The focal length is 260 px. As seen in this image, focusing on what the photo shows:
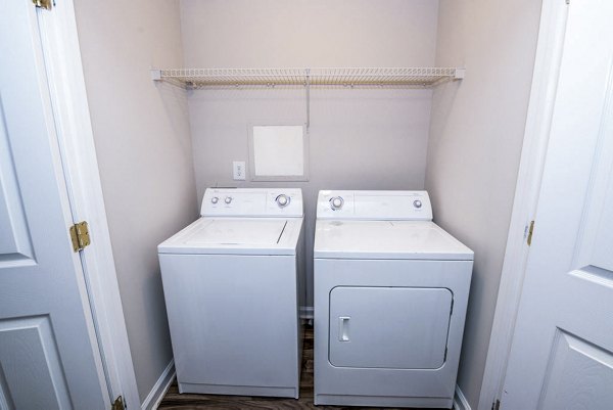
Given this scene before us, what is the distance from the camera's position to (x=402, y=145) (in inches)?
77.0

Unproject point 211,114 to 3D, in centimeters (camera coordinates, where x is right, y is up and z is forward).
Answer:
(-71, 68, 194)

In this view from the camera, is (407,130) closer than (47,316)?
No

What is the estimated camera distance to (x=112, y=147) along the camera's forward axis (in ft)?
3.86

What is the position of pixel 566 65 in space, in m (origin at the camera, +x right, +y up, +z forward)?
(0.80, 0.43, 0.80)

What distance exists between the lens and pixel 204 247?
128 centimetres

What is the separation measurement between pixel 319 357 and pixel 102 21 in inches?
74.7

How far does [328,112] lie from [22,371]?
205cm

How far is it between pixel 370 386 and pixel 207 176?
5.84 feet

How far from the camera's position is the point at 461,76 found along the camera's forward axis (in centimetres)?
144

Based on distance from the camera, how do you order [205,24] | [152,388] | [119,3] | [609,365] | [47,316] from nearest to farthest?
[609,365] → [47,316] → [119,3] → [152,388] → [205,24]

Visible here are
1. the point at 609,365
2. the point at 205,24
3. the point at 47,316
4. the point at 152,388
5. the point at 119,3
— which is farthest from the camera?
the point at 205,24

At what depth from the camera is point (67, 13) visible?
923mm

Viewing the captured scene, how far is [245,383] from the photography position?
4.92ft

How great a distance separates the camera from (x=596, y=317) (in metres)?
0.77

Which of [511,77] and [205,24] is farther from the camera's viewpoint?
[205,24]

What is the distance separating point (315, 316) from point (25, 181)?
4.22 feet

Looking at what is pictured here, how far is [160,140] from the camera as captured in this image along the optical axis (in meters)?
1.58

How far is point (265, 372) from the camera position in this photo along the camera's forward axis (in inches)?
57.9

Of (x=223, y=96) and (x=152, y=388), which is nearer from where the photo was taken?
(x=152, y=388)

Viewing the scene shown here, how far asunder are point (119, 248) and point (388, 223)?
1.49 metres

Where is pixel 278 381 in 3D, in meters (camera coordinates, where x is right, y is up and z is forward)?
(-0.16, -1.01, 1.48)

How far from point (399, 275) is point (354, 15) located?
5.63 ft
